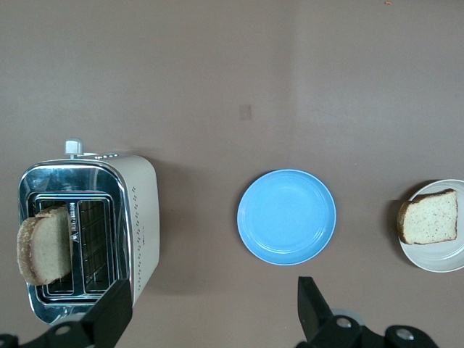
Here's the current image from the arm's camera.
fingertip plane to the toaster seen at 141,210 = 28 centimetres
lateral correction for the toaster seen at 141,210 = left by 14 centimetres
